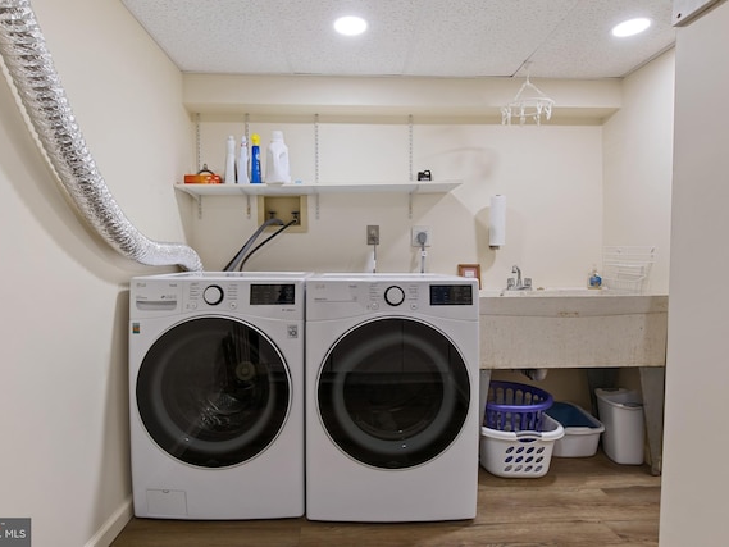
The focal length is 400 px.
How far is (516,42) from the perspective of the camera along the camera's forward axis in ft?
6.40

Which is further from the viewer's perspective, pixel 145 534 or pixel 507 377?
pixel 507 377

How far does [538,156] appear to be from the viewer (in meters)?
2.53

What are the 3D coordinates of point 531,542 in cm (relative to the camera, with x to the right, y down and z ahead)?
(62, 101, 151)

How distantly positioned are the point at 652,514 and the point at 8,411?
2335 mm

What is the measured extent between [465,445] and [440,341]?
42 cm

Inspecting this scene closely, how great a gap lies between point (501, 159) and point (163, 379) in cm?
223

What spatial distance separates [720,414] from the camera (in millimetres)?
754

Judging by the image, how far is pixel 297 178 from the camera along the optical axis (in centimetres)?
243

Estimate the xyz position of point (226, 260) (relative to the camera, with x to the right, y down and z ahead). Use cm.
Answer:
(-86, -8, 243)

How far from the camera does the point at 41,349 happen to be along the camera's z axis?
112cm

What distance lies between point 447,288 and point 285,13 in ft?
4.44

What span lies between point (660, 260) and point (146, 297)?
2.47 metres

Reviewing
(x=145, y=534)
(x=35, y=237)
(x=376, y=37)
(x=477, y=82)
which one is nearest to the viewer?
(x=35, y=237)

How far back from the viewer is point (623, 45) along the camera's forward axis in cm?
199

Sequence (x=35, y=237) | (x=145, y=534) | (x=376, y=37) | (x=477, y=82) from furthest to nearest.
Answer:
(x=477, y=82) → (x=376, y=37) → (x=145, y=534) → (x=35, y=237)

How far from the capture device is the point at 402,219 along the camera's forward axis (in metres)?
2.49

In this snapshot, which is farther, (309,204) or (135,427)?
(309,204)

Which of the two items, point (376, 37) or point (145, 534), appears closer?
point (145, 534)

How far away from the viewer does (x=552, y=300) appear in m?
1.90

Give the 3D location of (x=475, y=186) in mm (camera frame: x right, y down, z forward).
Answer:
(696, -547, 2504)

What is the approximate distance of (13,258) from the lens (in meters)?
1.02

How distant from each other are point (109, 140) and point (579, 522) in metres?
2.38
